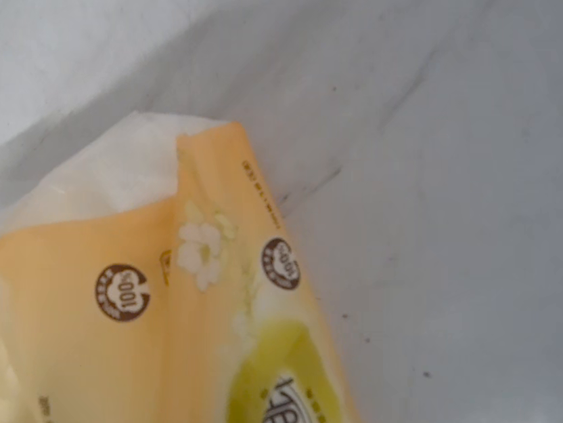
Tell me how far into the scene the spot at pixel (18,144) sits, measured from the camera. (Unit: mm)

146 mm.

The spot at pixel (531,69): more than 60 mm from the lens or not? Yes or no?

Yes.

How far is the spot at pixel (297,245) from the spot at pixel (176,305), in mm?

45 mm.

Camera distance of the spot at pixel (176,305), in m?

0.097 m.

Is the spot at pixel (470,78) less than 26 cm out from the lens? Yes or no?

Yes.

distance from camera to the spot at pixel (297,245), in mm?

133 mm.

